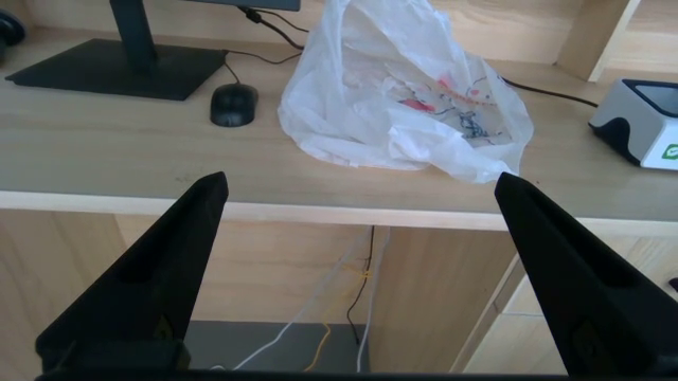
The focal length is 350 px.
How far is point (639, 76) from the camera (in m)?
0.700
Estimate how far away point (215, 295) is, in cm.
112.1
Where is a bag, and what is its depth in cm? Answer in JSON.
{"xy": [398, 104], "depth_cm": 30.2}
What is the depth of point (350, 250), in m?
0.966
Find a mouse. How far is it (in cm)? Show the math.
Position in the image: (236, 95)
Opposite edges: (211, 104), (255, 104)
Size in the image = 255 - 211 = 44 px
True size ≈ 4.9 cm
Distance = focal length · true size / size in the image = 350 · 4.9 / 44 = 39.0 cm
